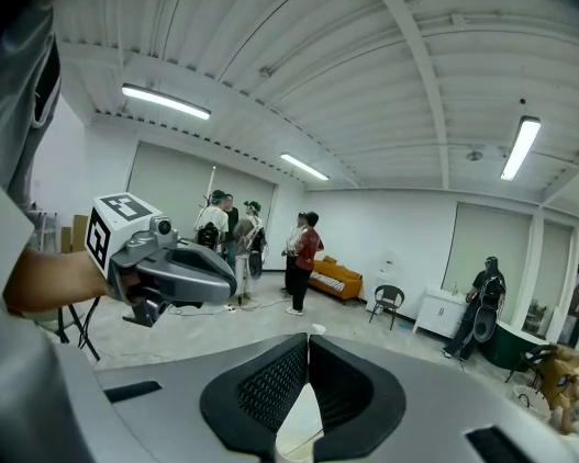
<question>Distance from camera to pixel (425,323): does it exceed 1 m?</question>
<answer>Yes.</answer>
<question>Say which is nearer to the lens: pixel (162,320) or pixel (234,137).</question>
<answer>Pixel (162,320).</answer>
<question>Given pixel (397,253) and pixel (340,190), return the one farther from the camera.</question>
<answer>Pixel (340,190).</answer>
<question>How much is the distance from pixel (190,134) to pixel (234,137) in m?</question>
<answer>Approximately 0.96 m.</answer>
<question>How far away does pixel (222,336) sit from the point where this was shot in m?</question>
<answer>Approximately 1.51 m.</answer>
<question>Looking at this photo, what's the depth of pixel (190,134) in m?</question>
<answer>Approximately 2.93 m.</answer>
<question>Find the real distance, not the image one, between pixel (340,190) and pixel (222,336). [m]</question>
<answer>Approximately 3.88 m.</answer>
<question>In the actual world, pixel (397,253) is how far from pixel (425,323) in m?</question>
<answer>Approximately 1.40 m.</answer>
